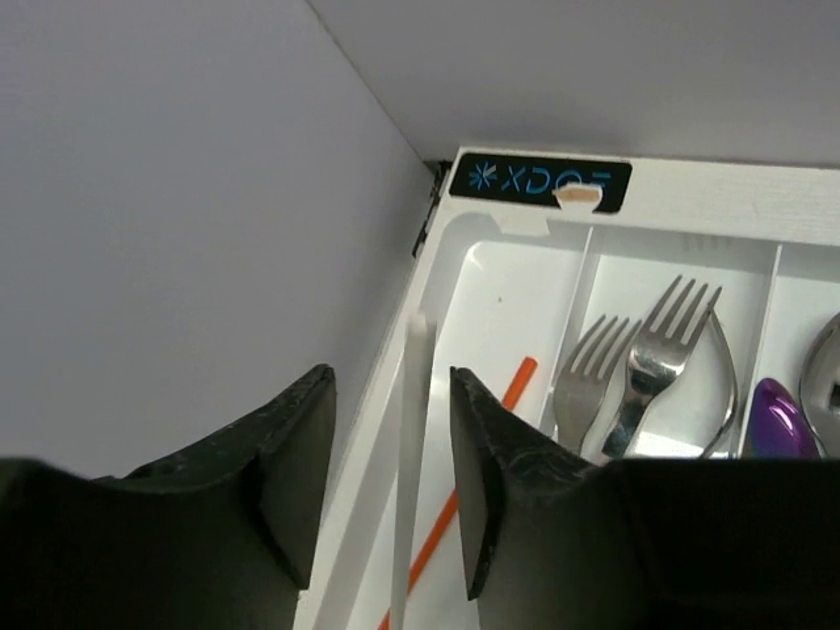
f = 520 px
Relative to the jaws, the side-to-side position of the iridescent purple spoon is 0.158m right.
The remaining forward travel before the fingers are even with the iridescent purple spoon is 0.018m.
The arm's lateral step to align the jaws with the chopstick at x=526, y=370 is 0.068m right.
